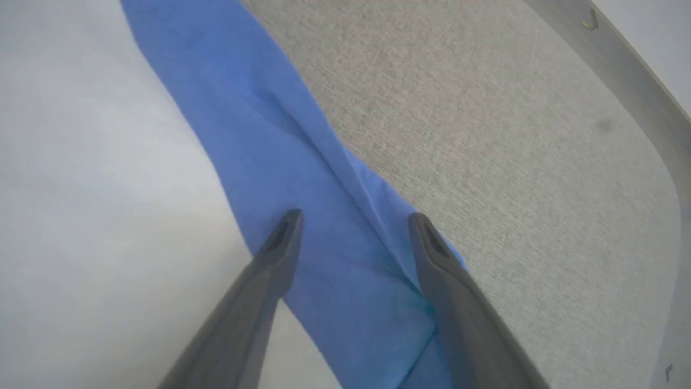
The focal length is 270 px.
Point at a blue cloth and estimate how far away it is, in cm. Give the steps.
Pixel: (286, 166)
Opposite edges: (239, 226), (348, 152)
Size in the image = √((348 - 239)² + (226 - 152)²) = 132 px
True size ≈ 4.9 cm
Distance from the camera = focal length · true size / size in the image = 270 · 4.9 / 132 = 10.0 cm
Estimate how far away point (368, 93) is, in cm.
12.2
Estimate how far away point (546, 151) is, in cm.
16.1
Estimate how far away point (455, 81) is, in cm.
14.1
